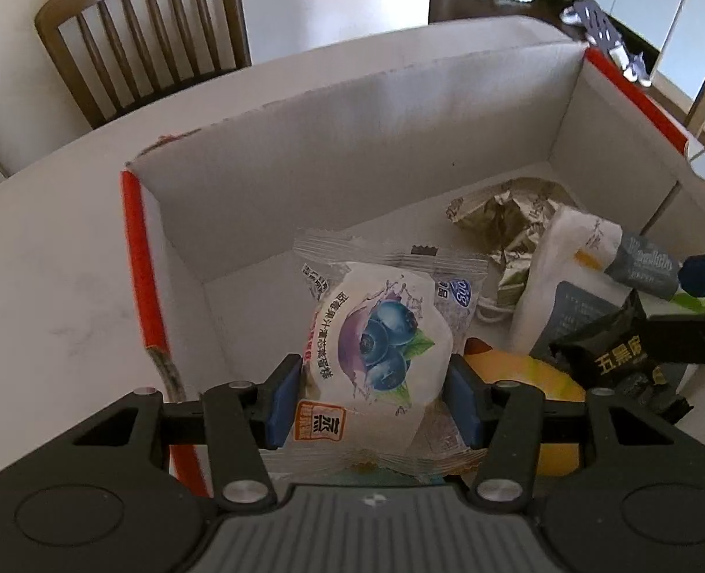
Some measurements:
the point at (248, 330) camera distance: 9.9 inches.
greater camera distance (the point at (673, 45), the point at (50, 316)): The point at (673, 45).
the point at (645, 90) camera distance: 60.5 inches.
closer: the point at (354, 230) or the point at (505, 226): The point at (505, 226).
